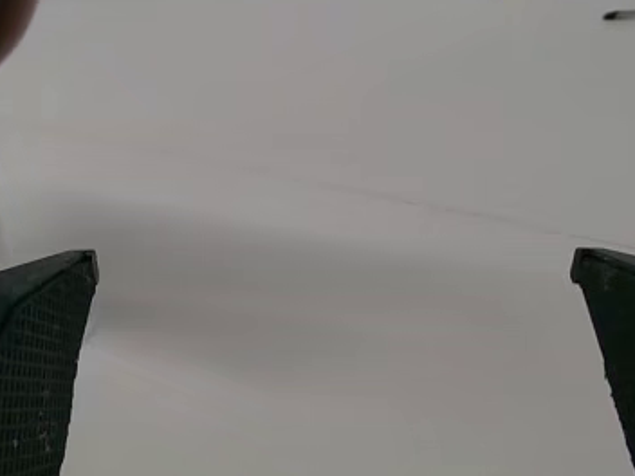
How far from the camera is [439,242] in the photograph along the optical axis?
0.28 m

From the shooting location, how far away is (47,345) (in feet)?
0.27

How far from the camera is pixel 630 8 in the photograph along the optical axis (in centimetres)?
51.2

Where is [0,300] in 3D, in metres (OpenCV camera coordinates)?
(-0.034, 0.007, 0.073)

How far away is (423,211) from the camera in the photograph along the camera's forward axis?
30.5 cm

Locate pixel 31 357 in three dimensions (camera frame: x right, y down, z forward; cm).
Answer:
(-3.1, 1.3, 7.5)

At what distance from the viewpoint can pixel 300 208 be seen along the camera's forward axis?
30.6cm

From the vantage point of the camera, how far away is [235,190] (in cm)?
31.5

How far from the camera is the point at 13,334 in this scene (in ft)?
0.23

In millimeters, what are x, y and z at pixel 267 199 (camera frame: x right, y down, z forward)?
(-22, -17, 311)

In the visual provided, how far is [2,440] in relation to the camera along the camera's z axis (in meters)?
0.07

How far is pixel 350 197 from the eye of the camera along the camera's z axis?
31.4 centimetres
